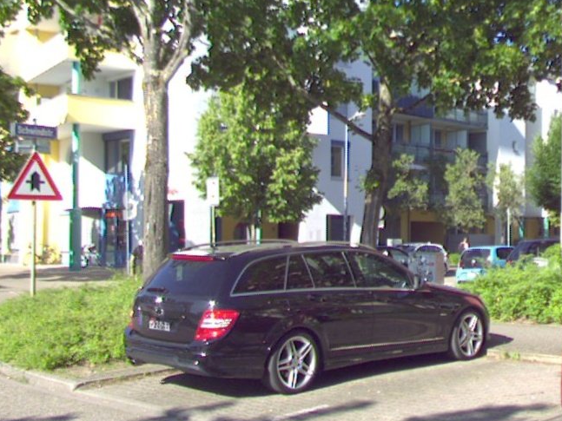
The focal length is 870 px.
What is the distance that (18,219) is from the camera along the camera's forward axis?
45.6m

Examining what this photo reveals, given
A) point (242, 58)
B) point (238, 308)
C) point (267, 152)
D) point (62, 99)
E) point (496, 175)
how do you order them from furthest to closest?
point (496, 175), point (62, 99), point (267, 152), point (242, 58), point (238, 308)

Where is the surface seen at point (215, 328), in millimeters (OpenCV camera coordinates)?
(-567, 1045, 7995)

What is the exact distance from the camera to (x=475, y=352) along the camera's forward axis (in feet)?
33.9

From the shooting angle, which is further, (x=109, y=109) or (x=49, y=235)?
(x=49, y=235)

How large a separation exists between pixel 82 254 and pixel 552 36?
30.8 m

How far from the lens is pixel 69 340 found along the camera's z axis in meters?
10.2

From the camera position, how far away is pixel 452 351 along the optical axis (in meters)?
10.1

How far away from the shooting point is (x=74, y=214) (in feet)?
130

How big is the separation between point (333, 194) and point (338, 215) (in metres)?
1.11

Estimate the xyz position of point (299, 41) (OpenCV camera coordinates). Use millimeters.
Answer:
(411, -3240, 17145)

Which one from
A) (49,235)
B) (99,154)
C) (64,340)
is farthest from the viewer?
(49,235)

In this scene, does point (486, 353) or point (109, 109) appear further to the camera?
point (109, 109)

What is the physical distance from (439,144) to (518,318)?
44.3 metres

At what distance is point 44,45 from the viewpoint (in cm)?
4176

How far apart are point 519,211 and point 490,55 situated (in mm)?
44586

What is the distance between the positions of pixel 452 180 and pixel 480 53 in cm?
3261

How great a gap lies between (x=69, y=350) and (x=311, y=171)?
82.6ft

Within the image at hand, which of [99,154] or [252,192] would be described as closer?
[252,192]

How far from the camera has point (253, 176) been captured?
34.2m

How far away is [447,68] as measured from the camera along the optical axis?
17604 mm

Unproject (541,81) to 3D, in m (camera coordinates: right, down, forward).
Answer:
(5.70, -2.75, 18.40)

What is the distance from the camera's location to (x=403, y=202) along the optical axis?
46.7 metres
